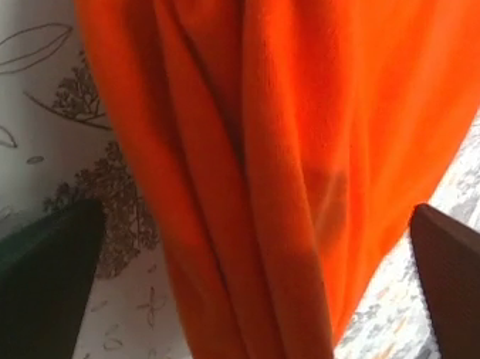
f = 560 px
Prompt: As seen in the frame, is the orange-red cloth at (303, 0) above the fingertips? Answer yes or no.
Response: Yes.

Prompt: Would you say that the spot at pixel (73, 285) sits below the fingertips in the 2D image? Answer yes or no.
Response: Yes.

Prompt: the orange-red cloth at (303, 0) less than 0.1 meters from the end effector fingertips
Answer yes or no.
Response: Yes.

